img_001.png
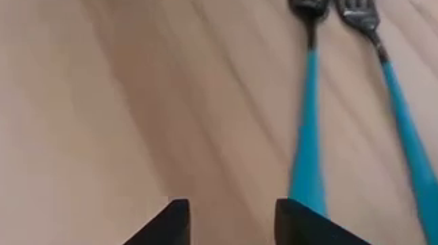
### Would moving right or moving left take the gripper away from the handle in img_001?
left

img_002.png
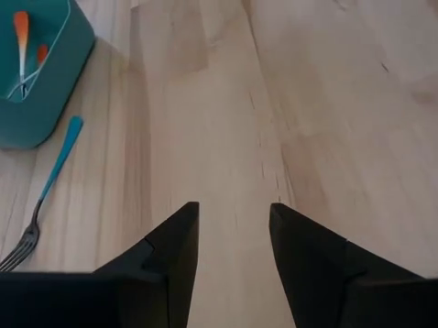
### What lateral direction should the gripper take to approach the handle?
left

